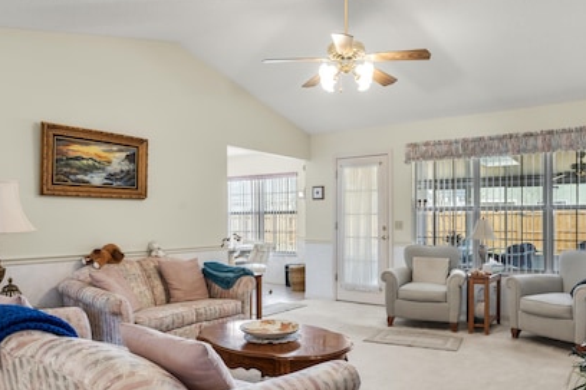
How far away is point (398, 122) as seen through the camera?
625 centimetres

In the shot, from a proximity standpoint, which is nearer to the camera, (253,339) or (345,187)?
(253,339)

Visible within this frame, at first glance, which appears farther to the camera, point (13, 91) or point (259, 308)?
point (259, 308)

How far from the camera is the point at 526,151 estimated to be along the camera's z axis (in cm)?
524

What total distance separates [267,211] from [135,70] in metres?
4.81

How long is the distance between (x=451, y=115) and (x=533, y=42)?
1658 mm

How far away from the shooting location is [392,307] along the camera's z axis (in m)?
5.19

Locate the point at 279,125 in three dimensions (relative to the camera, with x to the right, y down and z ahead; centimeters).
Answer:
(-17, -93, 655)

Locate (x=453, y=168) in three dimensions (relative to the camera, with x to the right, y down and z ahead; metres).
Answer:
(1.97, -0.32, 5.82)

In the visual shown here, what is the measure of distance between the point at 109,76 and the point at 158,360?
3.69 metres

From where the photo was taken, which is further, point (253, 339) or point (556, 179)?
point (556, 179)

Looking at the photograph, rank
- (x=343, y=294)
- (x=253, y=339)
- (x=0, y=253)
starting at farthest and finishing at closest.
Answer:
(x=343, y=294) → (x=0, y=253) → (x=253, y=339)

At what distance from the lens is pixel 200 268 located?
4782 millimetres

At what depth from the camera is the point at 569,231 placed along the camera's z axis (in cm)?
503

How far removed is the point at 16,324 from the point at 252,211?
25.7 feet

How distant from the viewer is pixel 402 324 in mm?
5245

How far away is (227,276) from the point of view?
4579mm

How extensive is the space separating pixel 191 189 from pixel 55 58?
5.91 ft

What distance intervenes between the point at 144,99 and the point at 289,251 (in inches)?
185

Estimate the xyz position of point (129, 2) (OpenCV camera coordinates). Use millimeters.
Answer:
(-1212, -1439, 3750)

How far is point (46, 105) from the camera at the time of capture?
166 inches

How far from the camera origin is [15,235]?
3956 millimetres

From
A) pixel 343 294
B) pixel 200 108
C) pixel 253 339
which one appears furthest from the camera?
pixel 343 294
